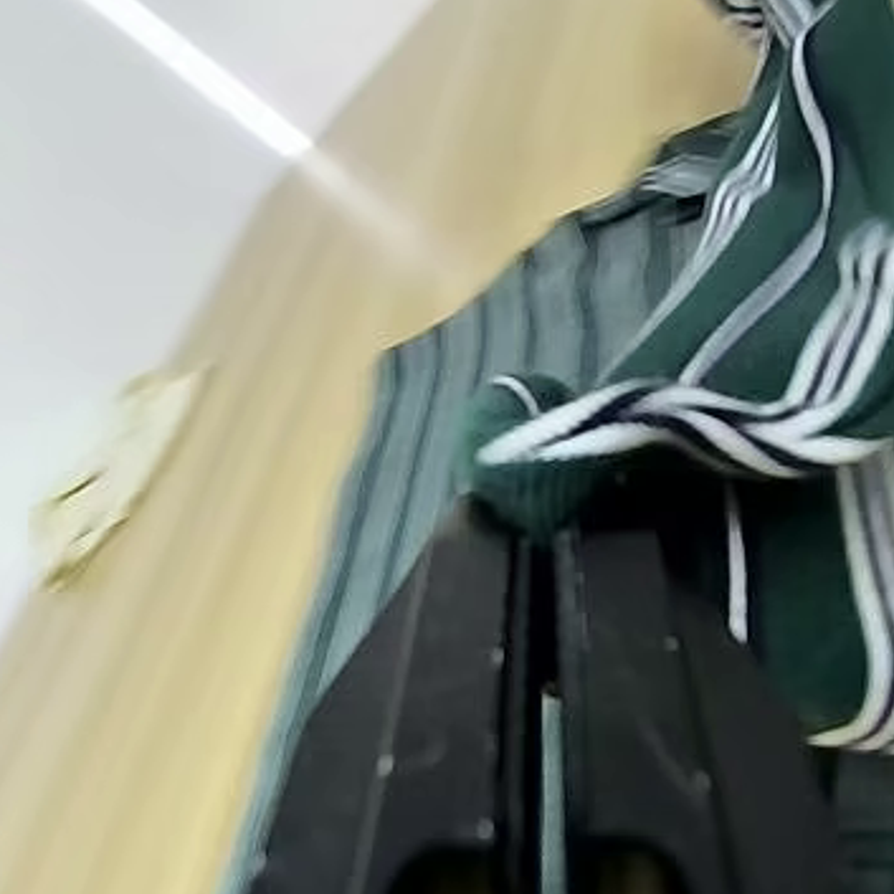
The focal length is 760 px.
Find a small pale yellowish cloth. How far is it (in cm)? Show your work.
Location: (84, 512)
Edges: (40, 567), (185, 372)
Apparent size = sqrt((185 - 40)^2 + (567 - 372)^2) = 243 px
True size: about 21.2 cm
Distance = focal length * true size / apparent size = 760 * 21.2 / 243 = 66.3 cm
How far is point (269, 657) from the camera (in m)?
0.331
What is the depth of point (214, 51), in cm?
95.0
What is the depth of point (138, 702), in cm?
39.8
